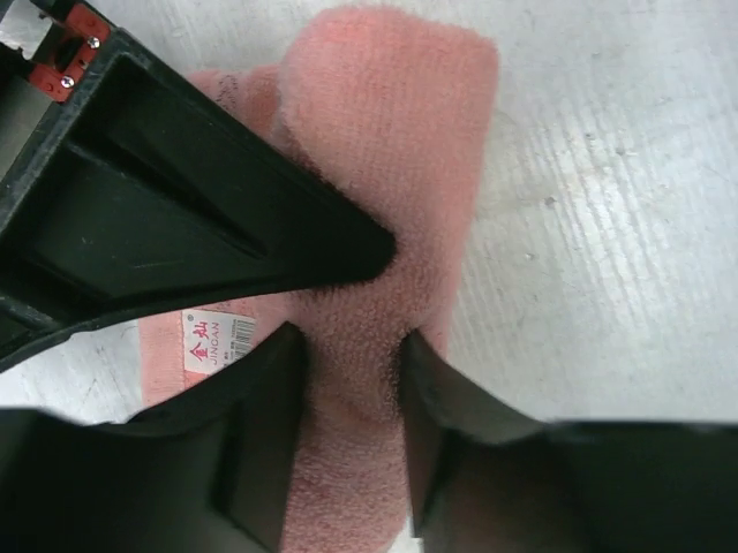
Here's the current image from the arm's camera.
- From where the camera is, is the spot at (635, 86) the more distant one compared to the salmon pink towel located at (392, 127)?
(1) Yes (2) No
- 1
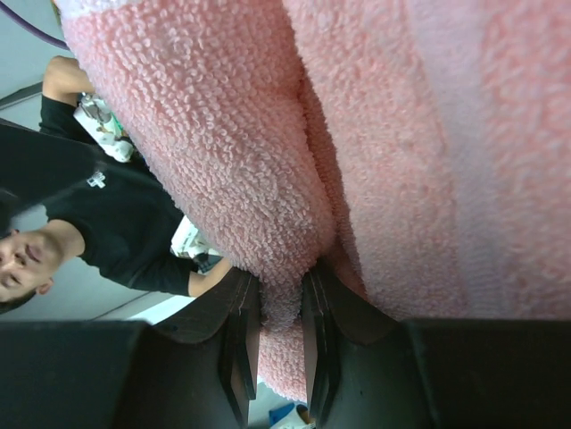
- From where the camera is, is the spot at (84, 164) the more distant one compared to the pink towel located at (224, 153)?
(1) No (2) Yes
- 2
